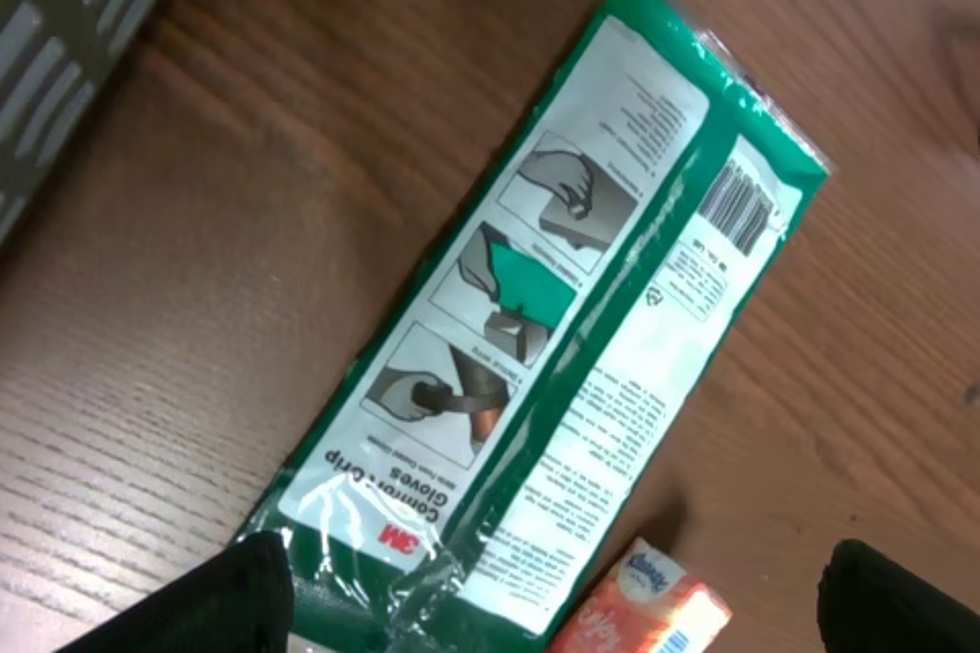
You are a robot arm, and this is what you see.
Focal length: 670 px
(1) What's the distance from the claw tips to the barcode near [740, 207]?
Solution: Roughly 24.8 centimeters.
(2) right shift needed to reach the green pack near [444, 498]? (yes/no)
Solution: No
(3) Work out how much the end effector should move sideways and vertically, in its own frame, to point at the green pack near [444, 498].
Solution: Left by 4.6 centimeters, down by 10.2 centimeters.
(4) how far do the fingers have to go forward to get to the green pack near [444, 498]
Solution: Approx. 13.9 centimeters.
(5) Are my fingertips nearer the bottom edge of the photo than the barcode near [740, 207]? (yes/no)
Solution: Yes.
